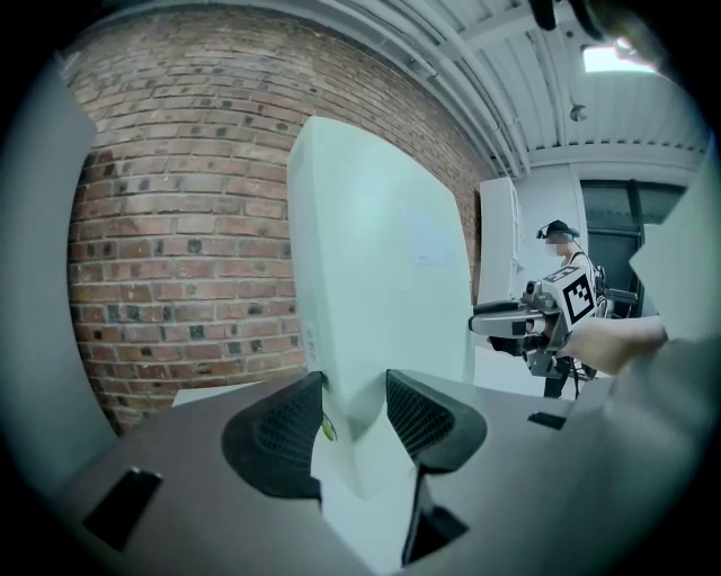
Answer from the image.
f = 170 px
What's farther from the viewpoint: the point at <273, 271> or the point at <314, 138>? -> The point at <273, 271>
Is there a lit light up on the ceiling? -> Yes, at the upper right.
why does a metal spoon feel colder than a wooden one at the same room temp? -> Metal conducts heat away from your hand faster than wood does.
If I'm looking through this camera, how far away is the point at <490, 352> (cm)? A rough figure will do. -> Approx. 68 cm
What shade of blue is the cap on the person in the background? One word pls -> Black
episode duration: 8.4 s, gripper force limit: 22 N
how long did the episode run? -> The episode ran for 8.4 s.
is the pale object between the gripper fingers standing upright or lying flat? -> It's standing upright.
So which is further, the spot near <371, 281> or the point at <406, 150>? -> The point at <406, 150>
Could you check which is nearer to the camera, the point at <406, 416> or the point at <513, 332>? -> The point at <406, 416>
